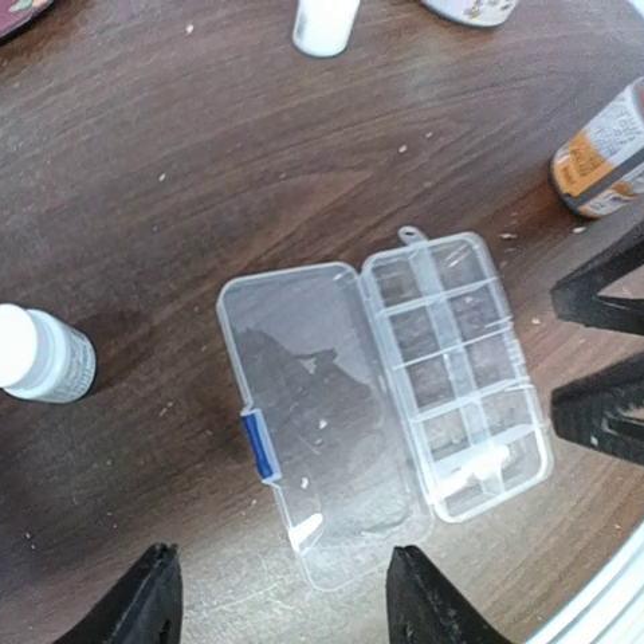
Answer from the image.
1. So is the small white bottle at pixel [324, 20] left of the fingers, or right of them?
Right
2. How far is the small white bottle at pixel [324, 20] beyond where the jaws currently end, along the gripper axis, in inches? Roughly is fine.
8 in
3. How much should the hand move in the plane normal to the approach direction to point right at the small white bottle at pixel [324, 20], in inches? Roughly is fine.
1 in right, then 6 in up
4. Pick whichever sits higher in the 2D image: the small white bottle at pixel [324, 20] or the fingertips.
The small white bottle at pixel [324, 20]
